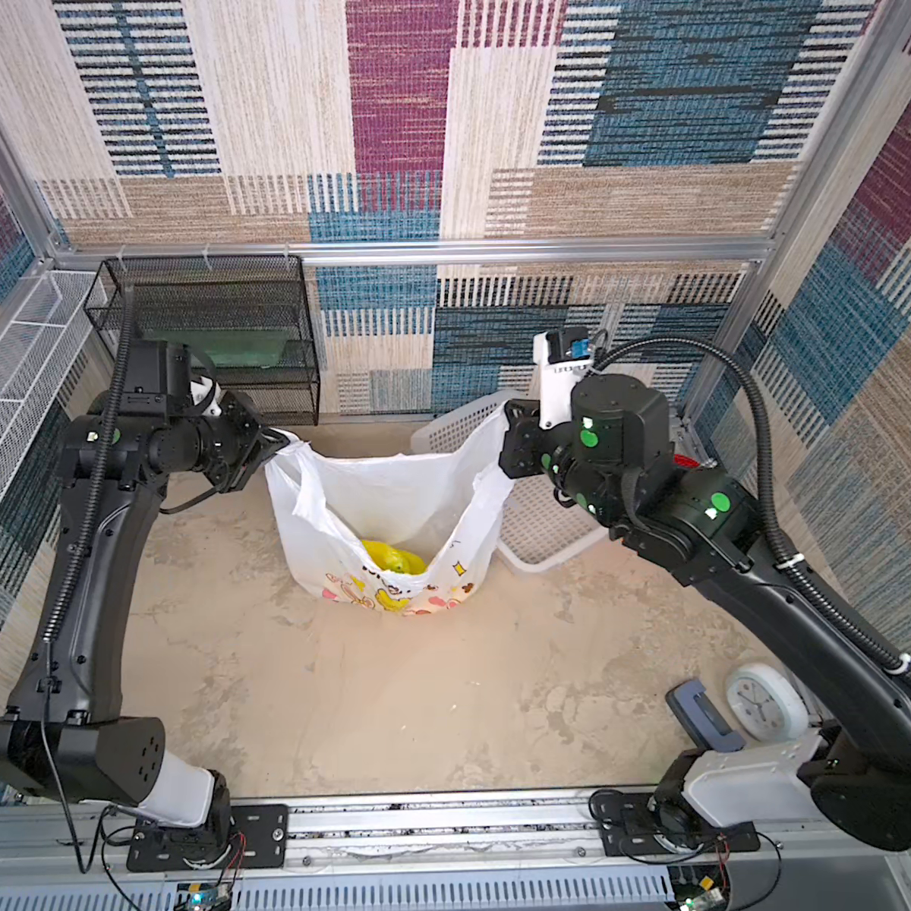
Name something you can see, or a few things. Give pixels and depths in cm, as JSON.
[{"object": "blue grey small device", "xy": [682, 695], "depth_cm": 84.0}]
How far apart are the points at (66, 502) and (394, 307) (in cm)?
75.5
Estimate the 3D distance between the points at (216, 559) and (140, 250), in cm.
53.3
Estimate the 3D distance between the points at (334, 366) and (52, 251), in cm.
51.5
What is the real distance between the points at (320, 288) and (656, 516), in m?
0.776
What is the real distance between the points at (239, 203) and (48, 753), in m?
0.802
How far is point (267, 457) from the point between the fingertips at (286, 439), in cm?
5.9
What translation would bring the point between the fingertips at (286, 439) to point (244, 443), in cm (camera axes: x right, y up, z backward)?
-2.7, -1.0, 9.8
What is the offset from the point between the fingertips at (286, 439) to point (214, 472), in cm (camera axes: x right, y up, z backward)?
-6.8, -4.1, 7.1
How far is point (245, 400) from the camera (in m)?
0.633
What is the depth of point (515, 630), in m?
0.933
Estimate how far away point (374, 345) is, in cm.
114.0
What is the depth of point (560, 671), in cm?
89.2
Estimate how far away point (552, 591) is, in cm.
97.8
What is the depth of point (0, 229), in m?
0.855
